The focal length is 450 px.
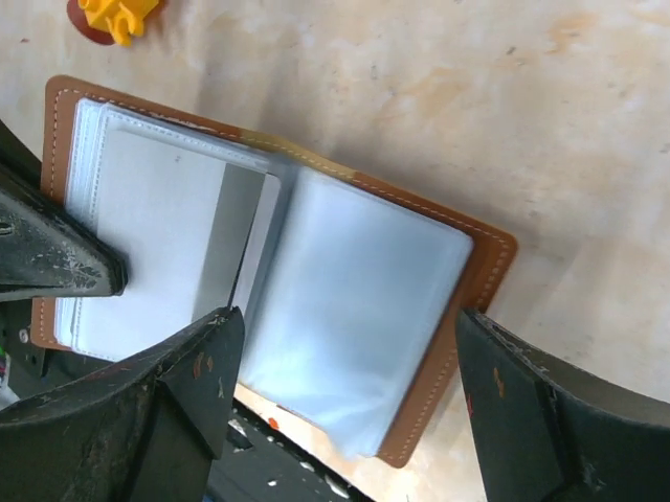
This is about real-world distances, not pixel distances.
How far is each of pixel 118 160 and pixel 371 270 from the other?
0.285 feet

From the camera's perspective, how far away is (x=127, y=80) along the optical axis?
26.2 cm

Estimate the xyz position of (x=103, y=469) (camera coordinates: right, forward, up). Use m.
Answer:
(-0.035, 0.068, -0.033)

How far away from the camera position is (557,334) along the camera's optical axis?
0.525ft

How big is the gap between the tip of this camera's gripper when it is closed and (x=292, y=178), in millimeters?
49

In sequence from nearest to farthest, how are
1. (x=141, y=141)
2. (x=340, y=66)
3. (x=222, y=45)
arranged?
(x=141, y=141) → (x=340, y=66) → (x=222, y=45)

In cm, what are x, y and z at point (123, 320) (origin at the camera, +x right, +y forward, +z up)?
(-7.6, 16.6, -2.5)

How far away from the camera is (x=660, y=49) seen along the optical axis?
136 mm

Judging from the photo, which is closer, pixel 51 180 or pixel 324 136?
pixel 51 180

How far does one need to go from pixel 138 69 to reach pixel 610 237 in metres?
0.249

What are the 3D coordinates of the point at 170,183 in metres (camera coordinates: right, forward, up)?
(-0.052, 0.147, 0.022)

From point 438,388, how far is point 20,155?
0.165 metres

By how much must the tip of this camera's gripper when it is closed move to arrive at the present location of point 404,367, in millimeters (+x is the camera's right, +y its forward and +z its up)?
(20, 4, -18)

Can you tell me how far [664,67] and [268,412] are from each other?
0.726ft

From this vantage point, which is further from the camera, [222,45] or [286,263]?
[222,45]

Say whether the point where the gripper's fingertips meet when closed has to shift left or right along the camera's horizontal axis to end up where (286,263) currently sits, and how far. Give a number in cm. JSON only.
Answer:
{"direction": "left", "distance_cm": 2.0}

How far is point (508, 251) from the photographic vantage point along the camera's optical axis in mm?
141

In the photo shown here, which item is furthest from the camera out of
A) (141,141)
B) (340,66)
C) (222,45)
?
(222,45)

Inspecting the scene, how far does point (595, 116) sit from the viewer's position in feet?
0.481

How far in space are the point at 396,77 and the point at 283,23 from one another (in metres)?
0.063

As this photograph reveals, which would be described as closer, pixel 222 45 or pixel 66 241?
pixel 66 241

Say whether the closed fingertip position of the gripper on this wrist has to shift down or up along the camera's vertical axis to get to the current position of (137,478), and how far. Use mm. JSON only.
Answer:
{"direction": "down", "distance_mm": 18}

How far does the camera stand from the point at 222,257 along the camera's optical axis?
0.512 ft

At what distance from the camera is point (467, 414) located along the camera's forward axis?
181mm

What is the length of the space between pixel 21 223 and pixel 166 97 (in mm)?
125

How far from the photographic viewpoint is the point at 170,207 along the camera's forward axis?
0.492 feet

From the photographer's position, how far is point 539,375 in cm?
8.6
